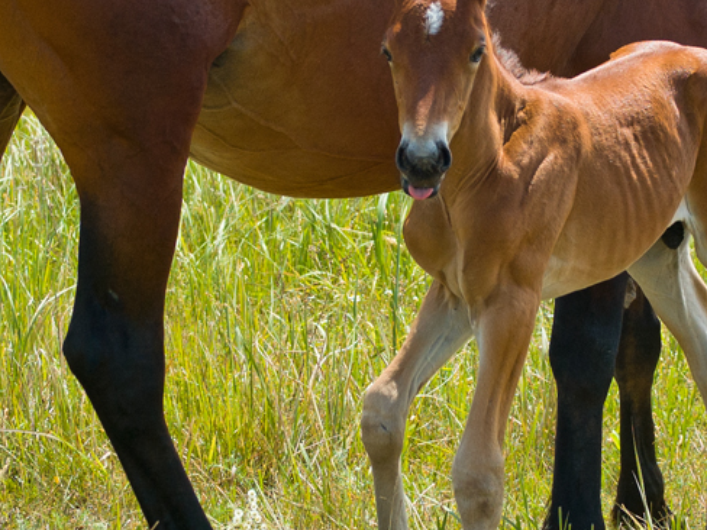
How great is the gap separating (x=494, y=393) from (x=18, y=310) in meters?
2.57

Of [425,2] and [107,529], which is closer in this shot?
[425,2]

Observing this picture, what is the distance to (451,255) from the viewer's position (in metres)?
3.16

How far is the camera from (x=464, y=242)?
3085 millimetres

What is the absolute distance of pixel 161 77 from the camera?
3.15 metres

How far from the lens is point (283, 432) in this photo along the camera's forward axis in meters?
4.61

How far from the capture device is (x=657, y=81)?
346 centimetres

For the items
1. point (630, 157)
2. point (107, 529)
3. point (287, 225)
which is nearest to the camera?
point (630, 157)

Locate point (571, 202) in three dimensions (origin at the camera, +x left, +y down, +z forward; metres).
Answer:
(-0.52, -0.15, 3.21)

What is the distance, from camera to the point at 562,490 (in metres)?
3.94

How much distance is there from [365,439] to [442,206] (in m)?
0.62

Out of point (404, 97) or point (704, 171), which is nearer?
point (404, 97)

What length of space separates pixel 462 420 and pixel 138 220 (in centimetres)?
183

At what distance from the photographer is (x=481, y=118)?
2.94 m

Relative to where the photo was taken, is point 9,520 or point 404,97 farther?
point 9,520

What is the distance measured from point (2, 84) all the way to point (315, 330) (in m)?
1.87

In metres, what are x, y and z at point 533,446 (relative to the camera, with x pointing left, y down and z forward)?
(-0.61, 0.61, 4.58)

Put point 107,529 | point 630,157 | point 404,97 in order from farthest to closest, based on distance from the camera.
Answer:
1. point 107,529
2. point 630,157
3. point 404,97

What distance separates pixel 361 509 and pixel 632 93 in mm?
1556

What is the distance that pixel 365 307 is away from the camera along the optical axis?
5.26 m

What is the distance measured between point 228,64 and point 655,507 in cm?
203

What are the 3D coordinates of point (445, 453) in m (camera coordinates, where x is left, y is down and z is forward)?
(-0.32, 0.64, 4.66)

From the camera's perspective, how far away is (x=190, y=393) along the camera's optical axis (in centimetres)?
475
